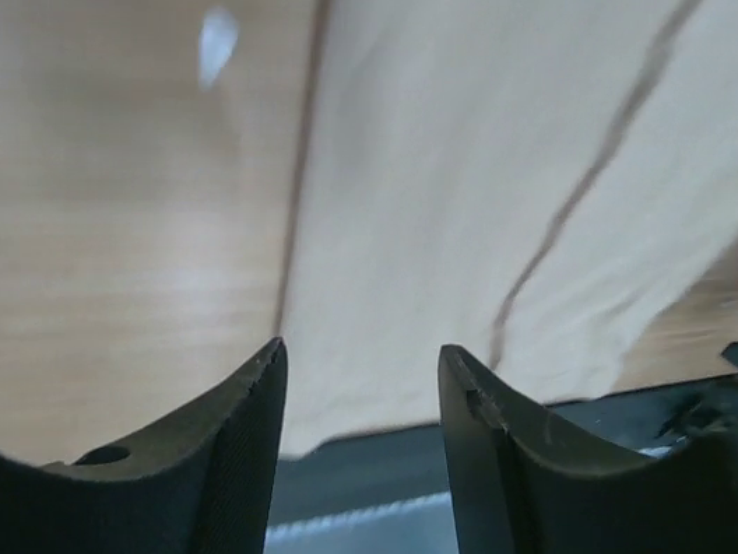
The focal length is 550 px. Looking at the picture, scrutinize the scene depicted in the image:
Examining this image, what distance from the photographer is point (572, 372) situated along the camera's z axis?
0.347 meters

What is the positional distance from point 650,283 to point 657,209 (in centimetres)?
6.2

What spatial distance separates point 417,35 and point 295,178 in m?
0.057

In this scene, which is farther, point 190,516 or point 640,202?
point 640,202

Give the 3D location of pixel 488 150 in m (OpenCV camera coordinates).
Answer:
(0.042, -0.044, 0.192)

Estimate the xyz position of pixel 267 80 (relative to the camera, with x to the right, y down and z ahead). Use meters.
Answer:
(-0.028, -0.054, 0.151)

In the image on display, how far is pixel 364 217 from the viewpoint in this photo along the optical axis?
199 mm

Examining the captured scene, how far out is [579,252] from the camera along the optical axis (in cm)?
25.2

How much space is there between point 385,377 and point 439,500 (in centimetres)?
21.3

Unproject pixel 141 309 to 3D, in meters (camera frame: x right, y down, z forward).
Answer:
(-0.084, 0.012, 0.204)

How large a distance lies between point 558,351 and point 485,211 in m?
0.143

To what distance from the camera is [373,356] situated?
0.271 metres

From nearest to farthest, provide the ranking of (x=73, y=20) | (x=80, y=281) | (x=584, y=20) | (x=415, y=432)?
(x=73, y=20)
(x=584, y=20)
(x=80, y=281)
(x=415, y=432)

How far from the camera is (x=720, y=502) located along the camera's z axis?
0.118 ft

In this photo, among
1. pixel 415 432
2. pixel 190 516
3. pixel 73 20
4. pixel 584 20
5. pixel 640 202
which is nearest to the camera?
pixel 190 516

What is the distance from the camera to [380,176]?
0.187m

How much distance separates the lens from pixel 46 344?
204mm

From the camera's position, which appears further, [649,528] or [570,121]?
[570,121]

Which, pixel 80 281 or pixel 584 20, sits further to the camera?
pixel 80 281

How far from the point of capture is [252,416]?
3.96 inches

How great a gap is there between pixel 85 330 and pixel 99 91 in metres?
0.099

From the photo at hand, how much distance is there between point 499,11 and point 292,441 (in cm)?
24.1

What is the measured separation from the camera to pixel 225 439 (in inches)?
3.30
